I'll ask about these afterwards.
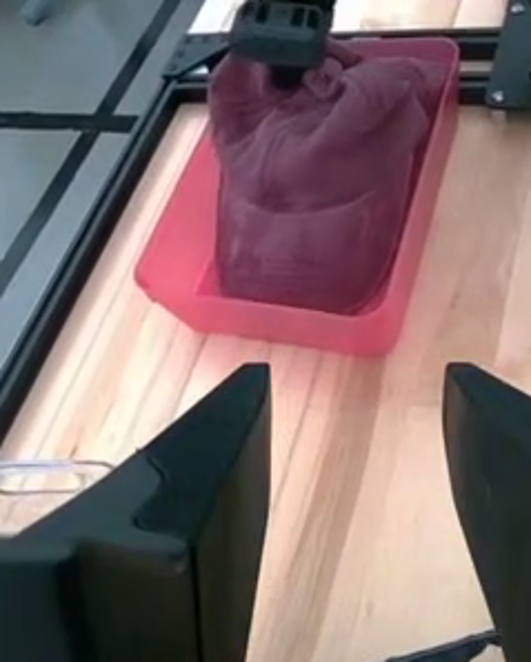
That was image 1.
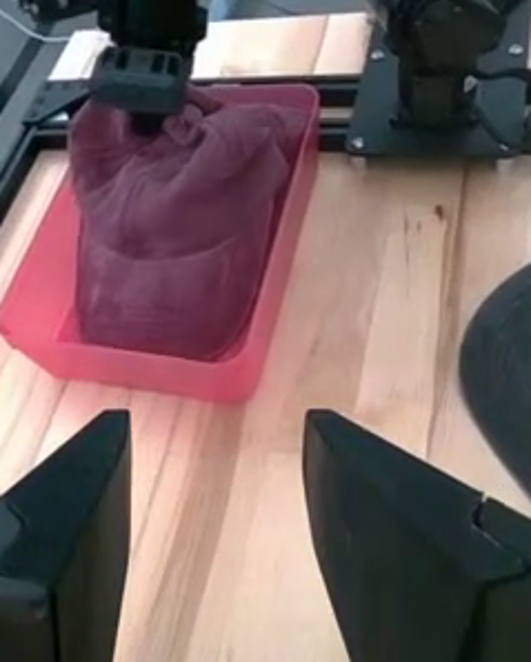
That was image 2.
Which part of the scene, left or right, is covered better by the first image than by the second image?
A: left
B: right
A: left
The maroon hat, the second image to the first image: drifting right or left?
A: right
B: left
A: right
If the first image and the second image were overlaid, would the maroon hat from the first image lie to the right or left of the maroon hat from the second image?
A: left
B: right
B: right
